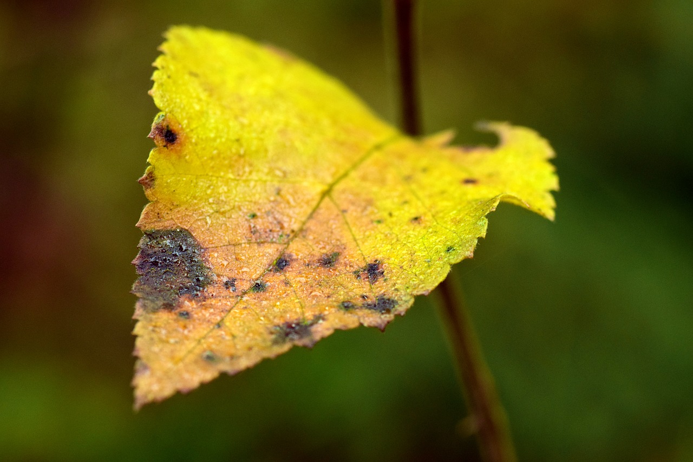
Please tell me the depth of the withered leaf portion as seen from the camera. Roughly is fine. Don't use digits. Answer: Nine centimetres.
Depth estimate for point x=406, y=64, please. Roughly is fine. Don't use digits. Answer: Eleven centimetres.
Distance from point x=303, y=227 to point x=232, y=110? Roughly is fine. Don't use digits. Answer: Two centimetres.
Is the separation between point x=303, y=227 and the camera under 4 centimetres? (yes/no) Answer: No.
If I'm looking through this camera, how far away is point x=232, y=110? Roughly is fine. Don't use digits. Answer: Nine centimetres.
